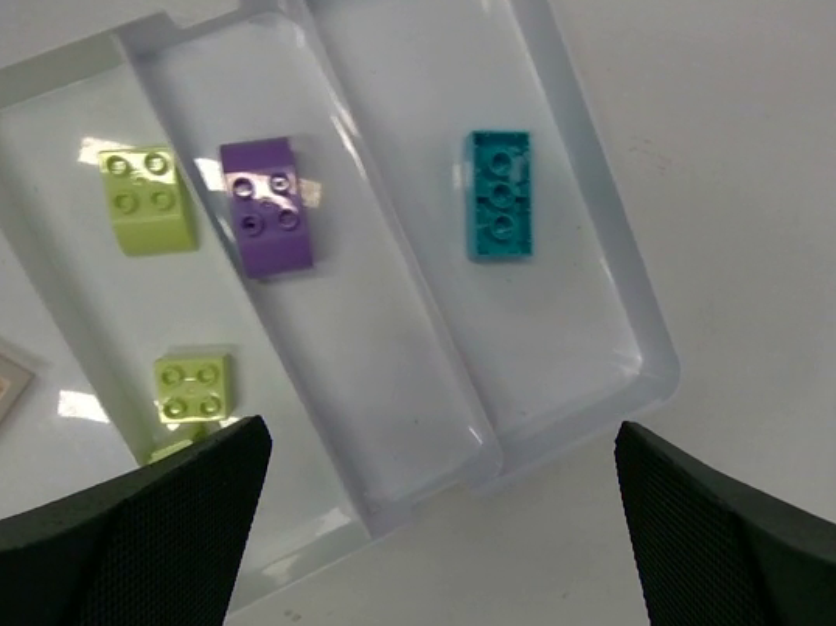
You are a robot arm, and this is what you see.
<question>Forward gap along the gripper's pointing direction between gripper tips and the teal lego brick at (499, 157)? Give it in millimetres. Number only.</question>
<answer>199</answer>
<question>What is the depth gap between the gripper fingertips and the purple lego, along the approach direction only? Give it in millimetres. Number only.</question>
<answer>153</answer>
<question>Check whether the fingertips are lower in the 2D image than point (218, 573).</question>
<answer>no</answer>
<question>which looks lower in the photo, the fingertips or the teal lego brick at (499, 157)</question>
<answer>the fingertips</answer>
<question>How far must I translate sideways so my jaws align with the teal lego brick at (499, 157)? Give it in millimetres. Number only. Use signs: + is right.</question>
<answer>22</answer>
